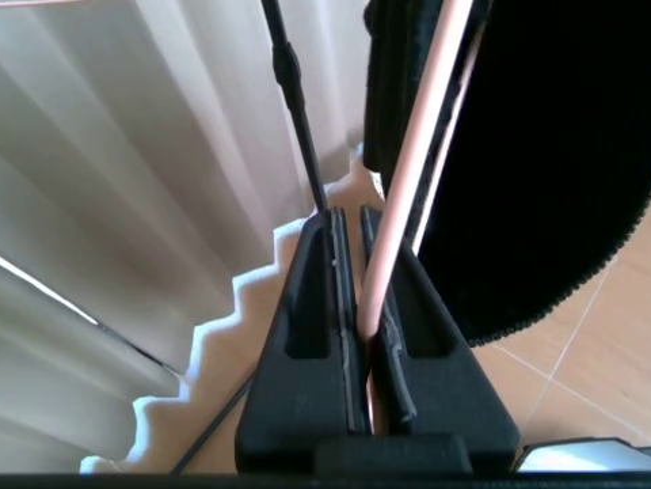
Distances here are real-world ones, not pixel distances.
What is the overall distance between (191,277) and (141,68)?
52.1 centimetres

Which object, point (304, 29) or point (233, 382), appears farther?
point (233, 382)

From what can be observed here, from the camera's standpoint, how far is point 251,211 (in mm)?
1107

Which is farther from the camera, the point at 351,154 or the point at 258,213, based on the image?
the point at 351,154

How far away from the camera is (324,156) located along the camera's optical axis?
50.31 inches

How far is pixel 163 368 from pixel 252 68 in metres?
0.747

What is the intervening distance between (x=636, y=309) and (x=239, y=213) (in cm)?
100.4

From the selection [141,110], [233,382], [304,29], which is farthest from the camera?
[233,382]

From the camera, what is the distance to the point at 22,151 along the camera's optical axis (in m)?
0.584

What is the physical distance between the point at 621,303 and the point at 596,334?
0.113 metres

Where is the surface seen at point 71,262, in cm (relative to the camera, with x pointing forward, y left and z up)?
(74.2, 43.9, -3.1)

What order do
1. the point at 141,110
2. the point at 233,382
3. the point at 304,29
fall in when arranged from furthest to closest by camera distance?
the point at 233,382 > the point at 304,29 > the point at 141,110

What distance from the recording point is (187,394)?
117.4 centimetres

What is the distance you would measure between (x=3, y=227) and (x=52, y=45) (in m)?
0.264

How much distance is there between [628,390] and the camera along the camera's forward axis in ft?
3.279

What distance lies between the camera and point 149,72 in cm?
68.0

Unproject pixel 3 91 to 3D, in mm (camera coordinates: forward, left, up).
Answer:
(530, 400, 190)

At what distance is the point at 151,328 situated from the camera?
1009 mm

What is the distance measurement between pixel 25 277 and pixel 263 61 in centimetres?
57.7

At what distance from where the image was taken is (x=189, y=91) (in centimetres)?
76.0

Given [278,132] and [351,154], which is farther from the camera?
[351,154]

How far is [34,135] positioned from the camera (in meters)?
0.587

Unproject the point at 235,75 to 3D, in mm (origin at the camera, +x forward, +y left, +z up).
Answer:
(828, 173, 321)
